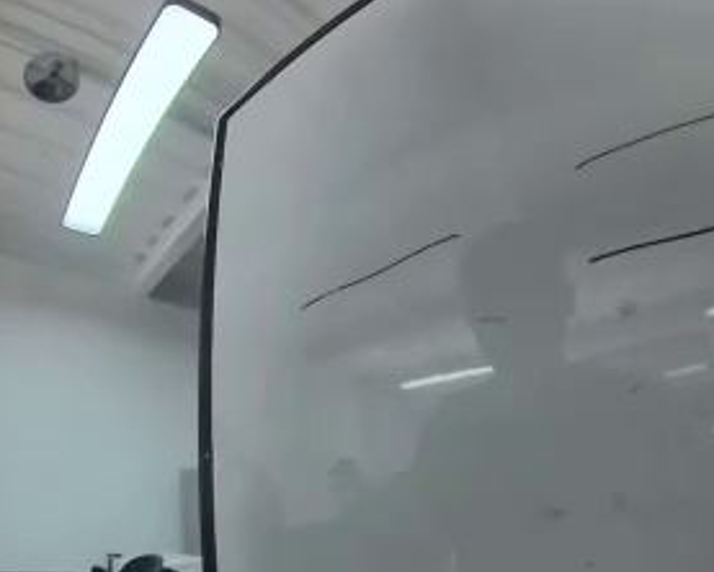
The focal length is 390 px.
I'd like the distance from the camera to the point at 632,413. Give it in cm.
14.9 cm, roughly.
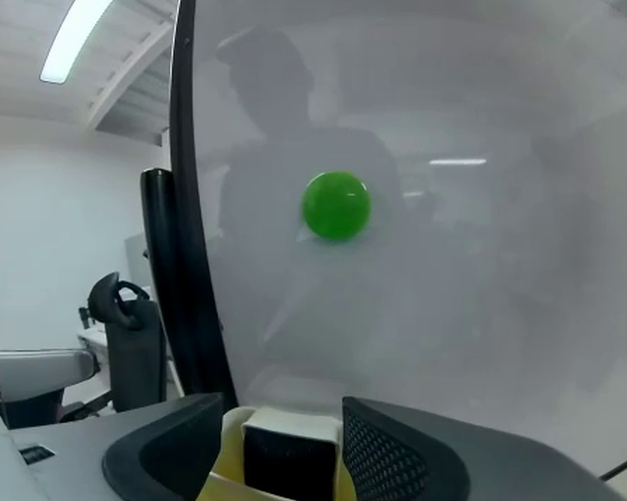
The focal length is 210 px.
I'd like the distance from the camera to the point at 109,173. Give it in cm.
162.2 cm, roughly.
